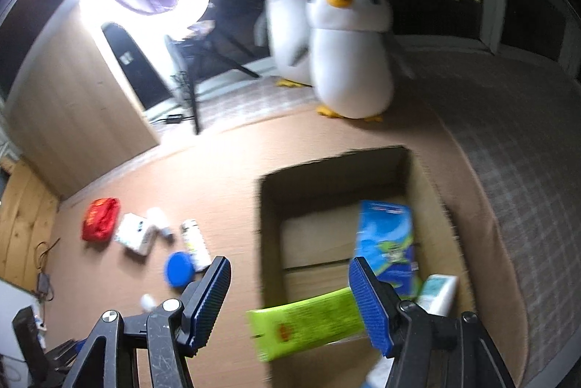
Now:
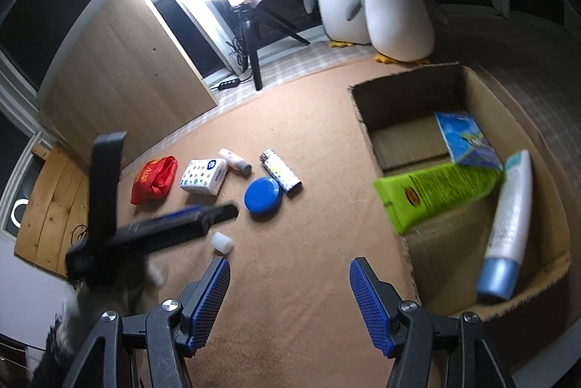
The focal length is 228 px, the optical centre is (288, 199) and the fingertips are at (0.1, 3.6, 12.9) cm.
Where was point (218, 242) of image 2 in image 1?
[144, 306]
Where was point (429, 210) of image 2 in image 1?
[300, 346]
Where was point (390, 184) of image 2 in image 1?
[263, 316]
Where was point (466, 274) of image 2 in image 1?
[347, 382]
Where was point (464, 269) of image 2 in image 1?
[346, 378]
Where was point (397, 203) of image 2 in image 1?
[267, 336]
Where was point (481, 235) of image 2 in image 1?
[371, 354]
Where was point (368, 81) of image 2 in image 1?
[282, 170]
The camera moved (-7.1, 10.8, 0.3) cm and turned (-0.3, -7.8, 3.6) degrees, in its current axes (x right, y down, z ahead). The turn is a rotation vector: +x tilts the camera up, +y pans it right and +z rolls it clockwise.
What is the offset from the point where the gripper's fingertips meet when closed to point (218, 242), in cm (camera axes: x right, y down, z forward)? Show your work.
Same point in image 1: (144, 306)
Lens distortion: too large to triangulate
Depth ≈ 28.3 cm
Right of the camera ≈ -9.1 cm
Down from the camera ≈ 5.6 cm
From the fingertips = (right, down, depth) - fingertips = (-9.1, 5.6, 28.3) - (0.1, 3.6, 12.9) = (-9.2, 2.0, 15.4) cm
Is that point where the fingertips would close? no
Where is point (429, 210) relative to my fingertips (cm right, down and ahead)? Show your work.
Same point in image 1: (300, 346)
Lens distortion: too large to triangulate
Depth ≈ 15.0 cm
Right of the camera ≈ 10.9 cm
Down from the camera ≈ 0.8 cm
From the fingertips = (right, down, depth) - fingertips = (10.9, 0.8, 15.0) - (0.1, 3.6, 12.9) = (10.8, -2.8, 2.1) cm
Is that point where the fingertips would close? no
